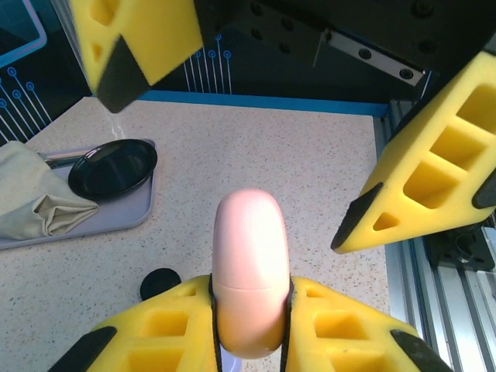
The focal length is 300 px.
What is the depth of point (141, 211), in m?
0.460
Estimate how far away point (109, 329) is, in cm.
6.6
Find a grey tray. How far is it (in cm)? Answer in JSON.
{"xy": [93, 225], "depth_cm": 44.6}
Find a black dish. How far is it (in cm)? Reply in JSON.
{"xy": [111, 167], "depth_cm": 52.6}
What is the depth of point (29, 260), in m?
0.412
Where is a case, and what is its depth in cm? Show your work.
Location: (249, 266)
Edge pixels: (251, 189), (251, 358)
Size in pixels = 358 - 189 = 169 px
True size ≈ 4.5 cm
Depth = focal length * true size / size in pixels = 300 * 4.5 / 169 = 8.0 cm
